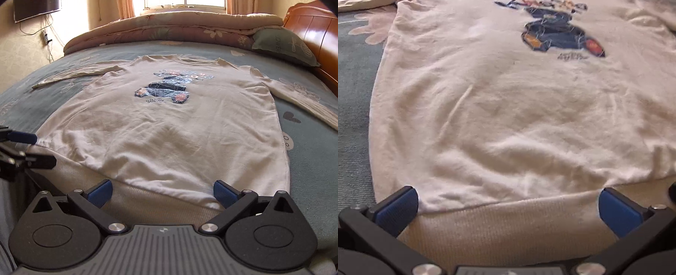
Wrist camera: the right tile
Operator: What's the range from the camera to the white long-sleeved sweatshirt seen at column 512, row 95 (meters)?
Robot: ~0.234 m
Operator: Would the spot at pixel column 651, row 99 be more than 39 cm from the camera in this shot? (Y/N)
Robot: N
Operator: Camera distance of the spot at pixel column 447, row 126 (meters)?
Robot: ~0.202 m
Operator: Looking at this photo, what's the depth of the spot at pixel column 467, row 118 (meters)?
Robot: ~0.209 m
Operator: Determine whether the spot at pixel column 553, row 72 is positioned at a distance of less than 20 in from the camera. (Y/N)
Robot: Y
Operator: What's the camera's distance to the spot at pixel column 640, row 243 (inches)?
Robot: ~2.8 in
